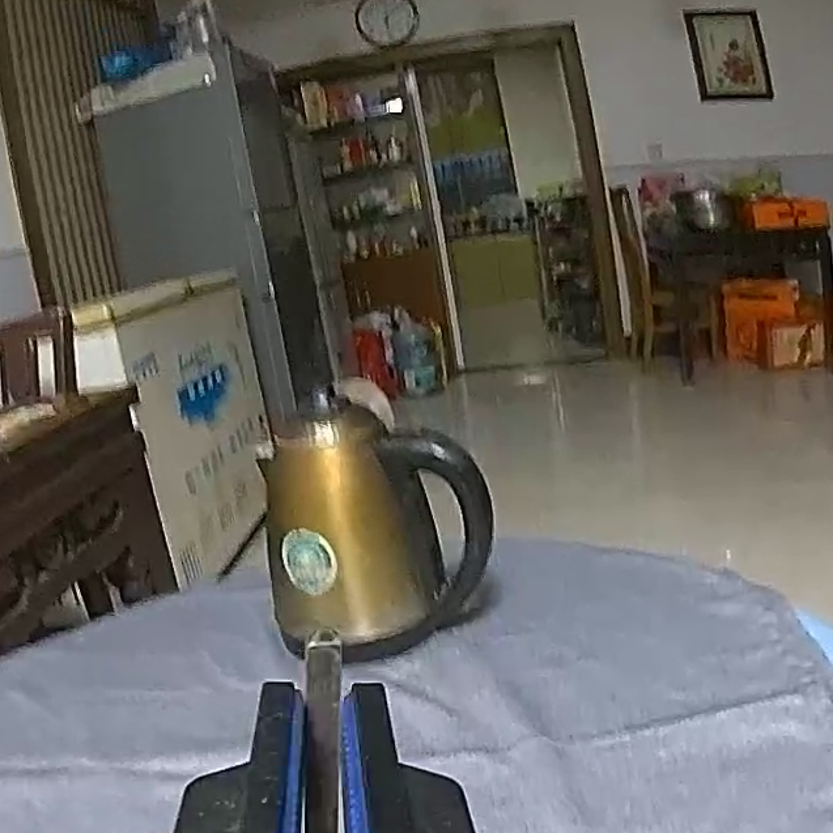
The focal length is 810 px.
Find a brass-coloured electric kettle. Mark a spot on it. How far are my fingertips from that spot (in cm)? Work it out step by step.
Where the fingertips would meet: pixel (319, 718), depth ≈ 12.9 cm
Brass-coloured electric kettle: pixel (352, 532), depth ≈ 67.2 cm
Ahead = object depth - fingertip depth = 67.2 - 12.9 = 54.3 cm
Right of the fingertips ≈ 3.2 cm
Down from the fingertips ≈ -0.6 cm
Total distance = √(ahead² + right² + down²) = √(54.3² + 3.2² + (-0.6)²) = 54.4 cm
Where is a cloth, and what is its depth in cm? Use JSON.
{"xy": [636, 721], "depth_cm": 53.6}
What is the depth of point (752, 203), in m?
3.403
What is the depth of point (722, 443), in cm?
278.3
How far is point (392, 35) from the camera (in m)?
4.192
